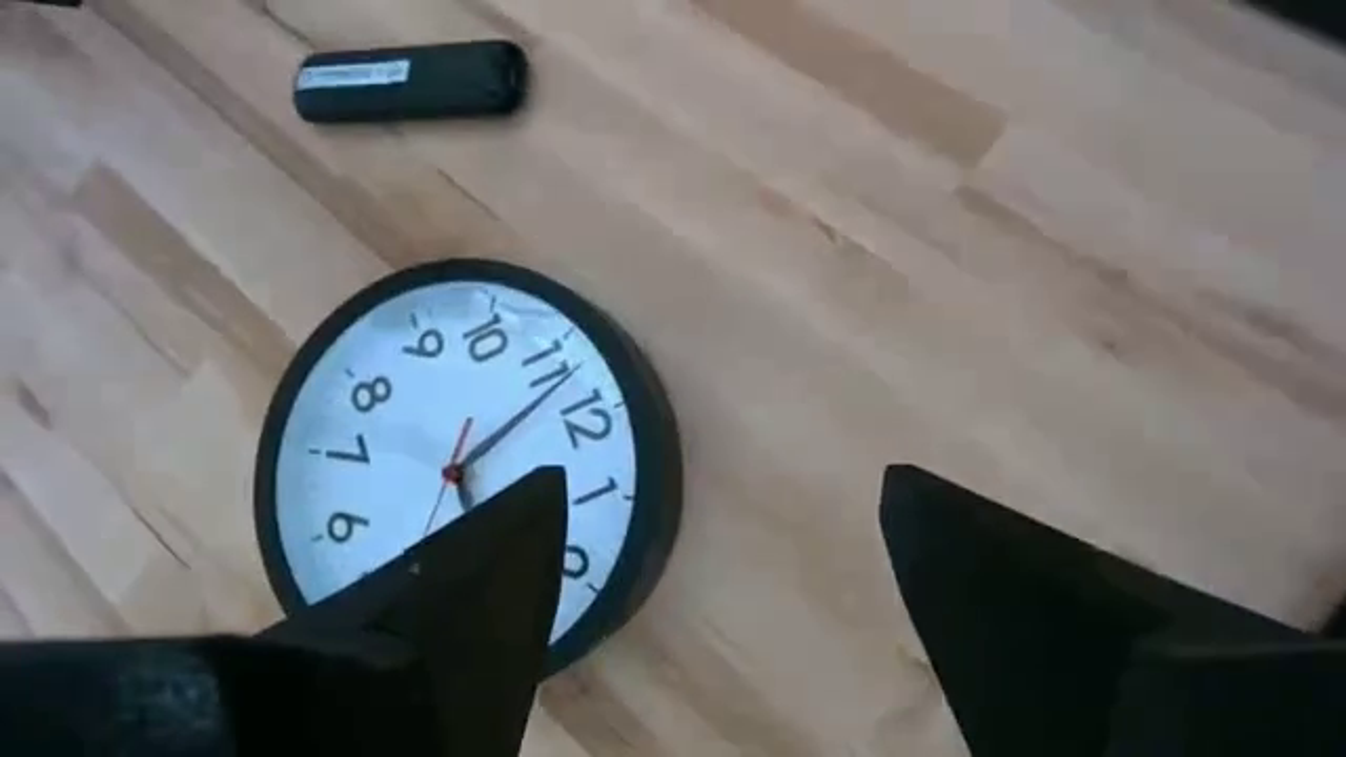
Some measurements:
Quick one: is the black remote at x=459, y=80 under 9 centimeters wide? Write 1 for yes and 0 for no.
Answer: 1
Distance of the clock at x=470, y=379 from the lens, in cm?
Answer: 32.9 centimeters.
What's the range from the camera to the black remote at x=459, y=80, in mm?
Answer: 364 millimeters.
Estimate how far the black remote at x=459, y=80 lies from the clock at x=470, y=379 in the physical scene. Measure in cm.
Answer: 16.5 centimeters.
